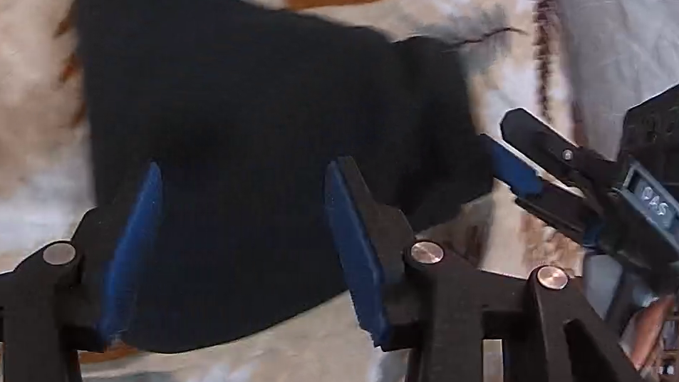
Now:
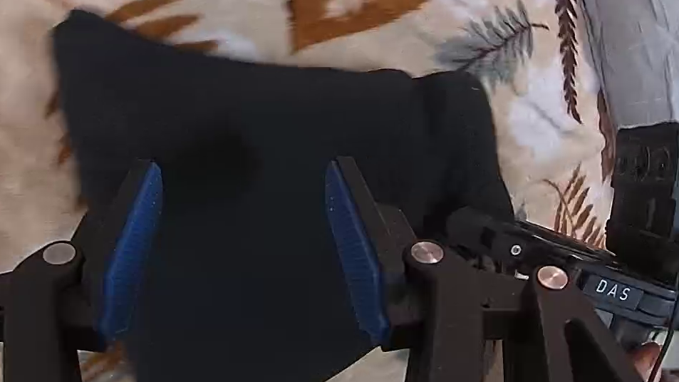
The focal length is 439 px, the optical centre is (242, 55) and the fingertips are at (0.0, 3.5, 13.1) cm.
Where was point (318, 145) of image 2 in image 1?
[306, 99]
